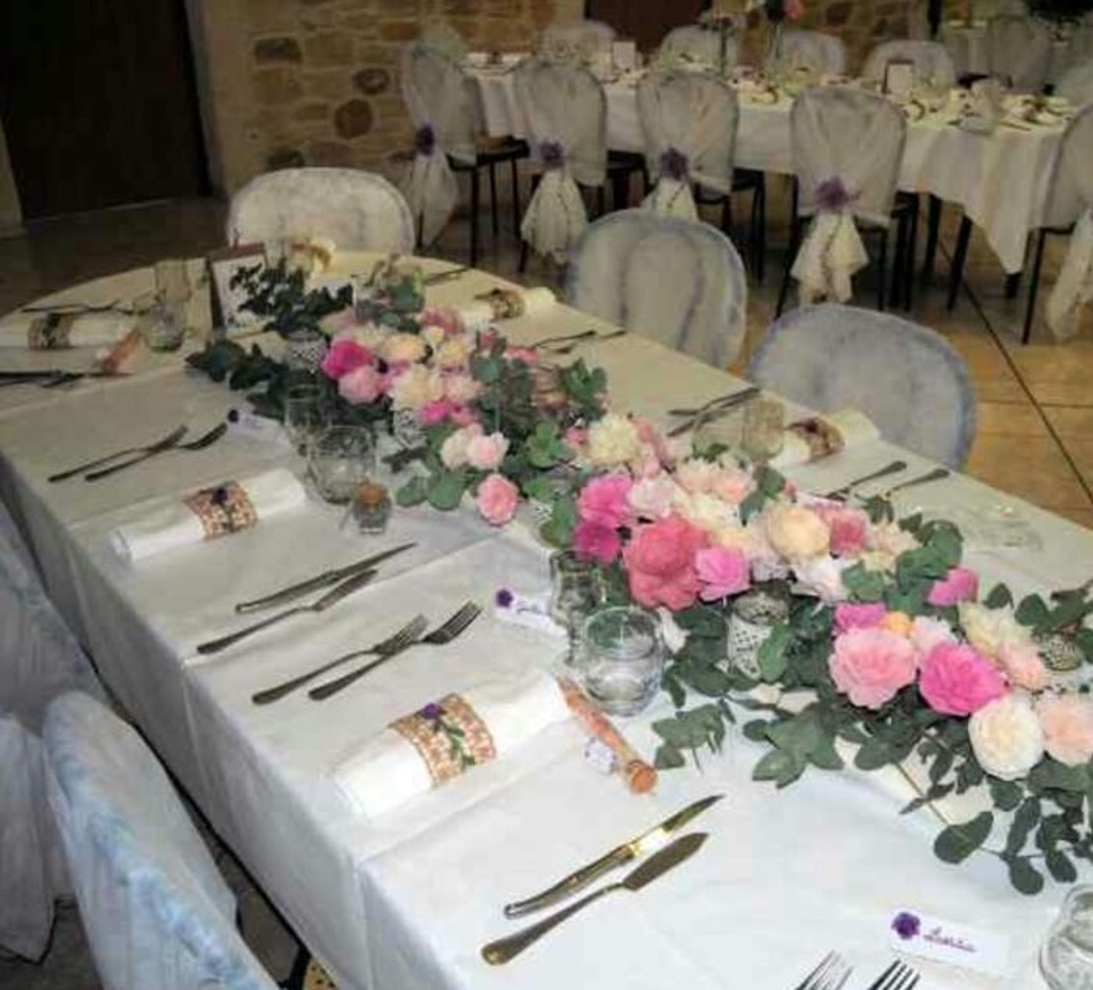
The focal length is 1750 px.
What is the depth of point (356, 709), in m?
1.466
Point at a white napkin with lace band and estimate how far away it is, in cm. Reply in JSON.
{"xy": [445, 740], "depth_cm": 139.5}
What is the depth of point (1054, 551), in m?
1.680
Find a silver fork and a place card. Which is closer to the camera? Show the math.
Silver fork: pixel (372, 650), depth ≈ 153.3 cm
Place card: pixel (948, 942), depth ≈ 124.8 cm
Depths: 124.8 < 153.3
Closer: place card
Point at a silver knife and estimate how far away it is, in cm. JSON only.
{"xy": [611, 861], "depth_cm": 130.9}
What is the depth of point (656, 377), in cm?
211.2
